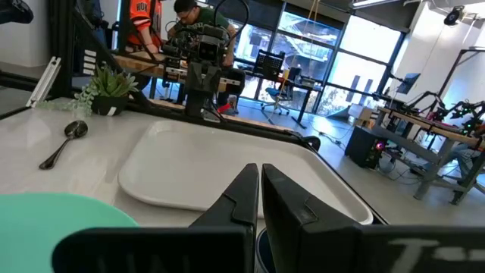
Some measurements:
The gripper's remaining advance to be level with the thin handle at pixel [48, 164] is 24.6 centimetres.
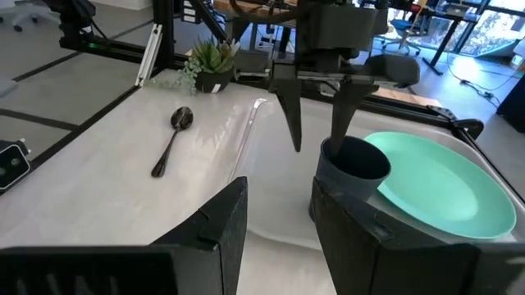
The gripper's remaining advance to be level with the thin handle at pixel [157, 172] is 25.5 centimetres.
